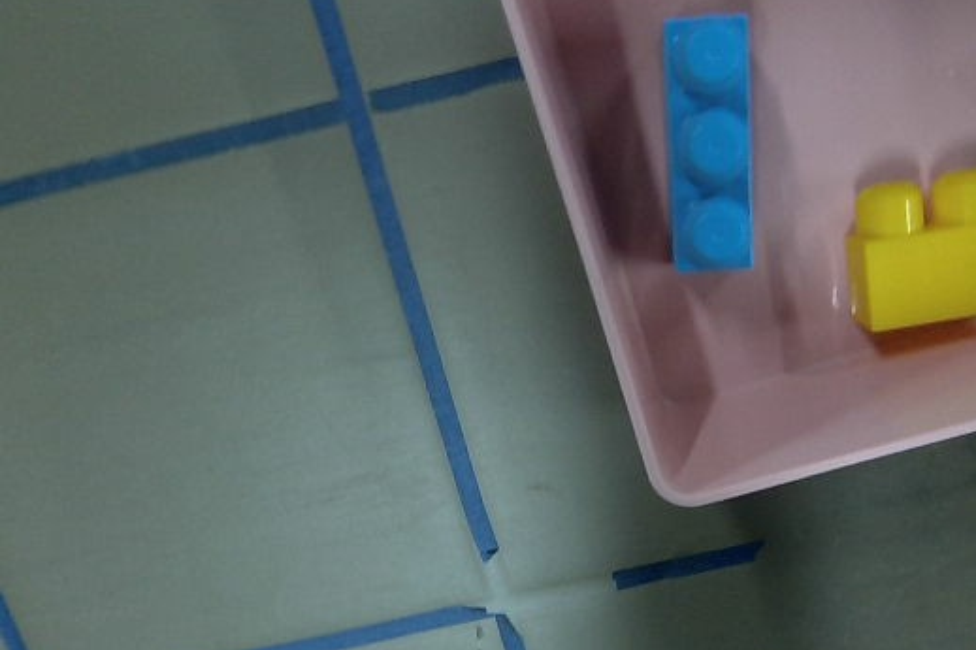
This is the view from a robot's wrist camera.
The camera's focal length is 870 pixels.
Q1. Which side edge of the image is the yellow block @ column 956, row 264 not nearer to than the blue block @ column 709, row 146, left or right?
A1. Left

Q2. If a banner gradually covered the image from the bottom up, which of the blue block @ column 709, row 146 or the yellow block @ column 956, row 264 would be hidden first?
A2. The yellow block

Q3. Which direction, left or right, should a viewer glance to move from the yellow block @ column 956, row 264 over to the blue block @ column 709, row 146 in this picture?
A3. Left

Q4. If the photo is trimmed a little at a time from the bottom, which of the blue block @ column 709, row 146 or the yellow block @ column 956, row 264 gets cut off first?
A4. The yellow block

